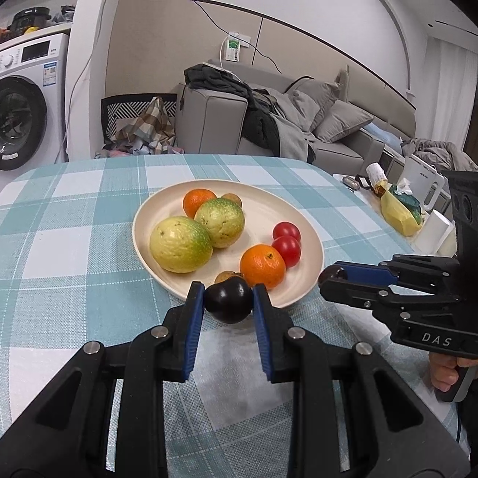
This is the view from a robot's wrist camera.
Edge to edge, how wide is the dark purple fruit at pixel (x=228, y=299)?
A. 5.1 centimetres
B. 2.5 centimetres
B. 2.5 centimetres
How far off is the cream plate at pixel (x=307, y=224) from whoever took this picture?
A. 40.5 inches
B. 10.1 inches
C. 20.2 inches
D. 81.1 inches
B. 10.1 inches
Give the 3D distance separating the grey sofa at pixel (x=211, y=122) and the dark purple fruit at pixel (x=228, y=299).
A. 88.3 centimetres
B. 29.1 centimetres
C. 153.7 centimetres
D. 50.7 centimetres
A. 88.3 centimetres
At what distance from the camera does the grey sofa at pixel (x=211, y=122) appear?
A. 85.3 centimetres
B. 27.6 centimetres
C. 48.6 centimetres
A. 85.3 centimetres
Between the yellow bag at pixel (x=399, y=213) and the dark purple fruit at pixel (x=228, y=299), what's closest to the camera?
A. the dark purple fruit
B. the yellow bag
A. the dark purple fruit
